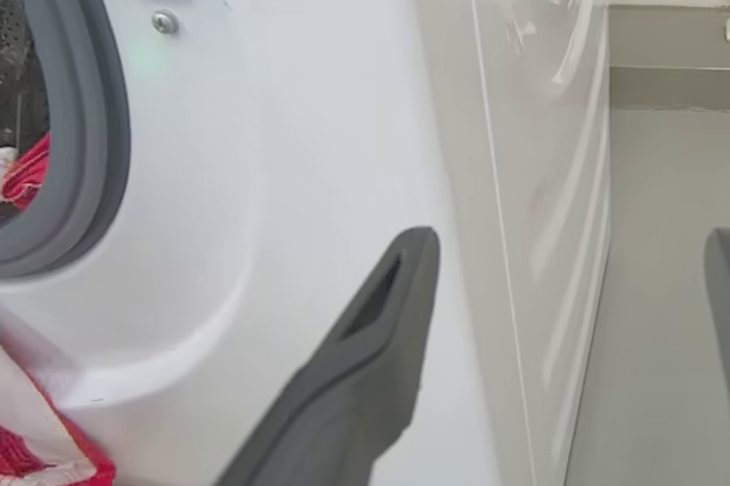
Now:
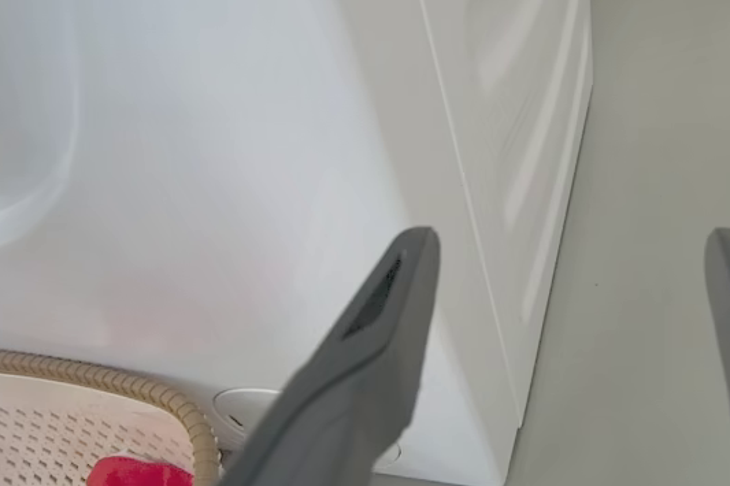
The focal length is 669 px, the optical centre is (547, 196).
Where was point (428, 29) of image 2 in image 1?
[504, 237]
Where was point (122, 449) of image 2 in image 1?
out of view
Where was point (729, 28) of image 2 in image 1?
out of view
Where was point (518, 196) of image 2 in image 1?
[554, 353]
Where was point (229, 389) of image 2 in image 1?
out of view
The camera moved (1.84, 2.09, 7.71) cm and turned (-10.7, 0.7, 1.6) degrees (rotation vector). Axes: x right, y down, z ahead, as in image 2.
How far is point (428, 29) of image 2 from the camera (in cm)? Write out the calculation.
In image 1: (504, 237)
Lens distortion: small
With the camera's turn undone = (504, 237) rotated by (10.7, -0.7, -1.6) degrees = (495, 113)
Disparity in y = 113 − 29 = 84 px
Pixels from centre = 113 − 196 = -83 px
Depth = (focal length × move down − pixels from centre × move ahead) ÷ disparity = (669 × 2.09 − (-83) × 7.71) ÷ 84 = (1398.21 − (-639.93)) ÷ 84 = 2038.14 ÷ 84 = 24.3 cm
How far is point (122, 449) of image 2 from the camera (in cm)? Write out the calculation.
In image 1: out of view, so can't triangulate
Depth by eye ≈ 43.0 cm
